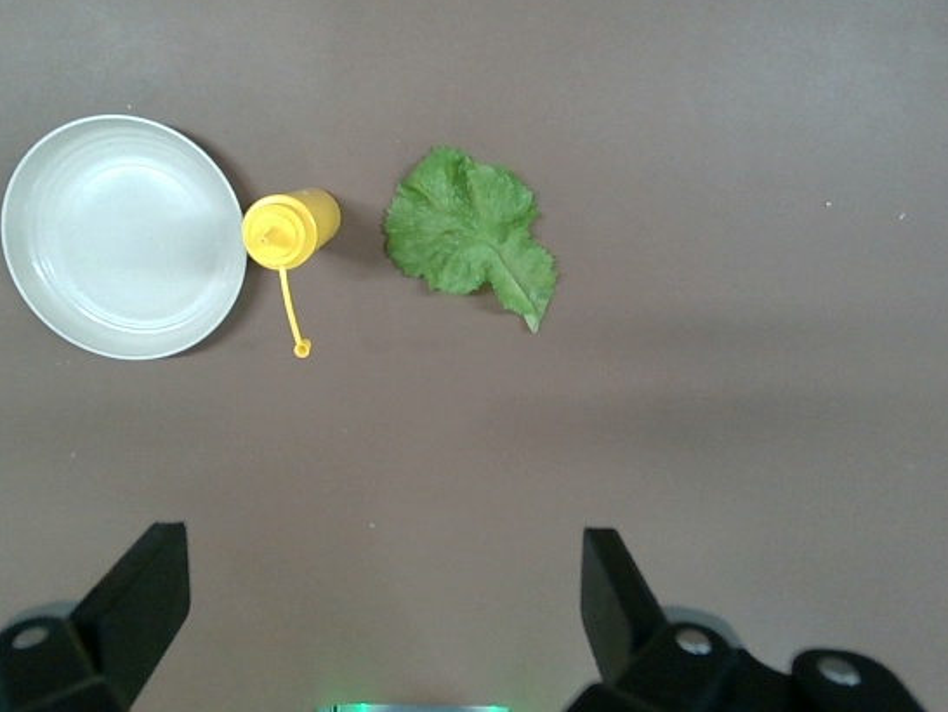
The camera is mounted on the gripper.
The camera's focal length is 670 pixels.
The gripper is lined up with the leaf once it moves 0.03m right and 0.08m up.
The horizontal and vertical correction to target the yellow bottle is 0.08m left and 0.07m up.
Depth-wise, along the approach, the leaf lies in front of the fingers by 0.40m.
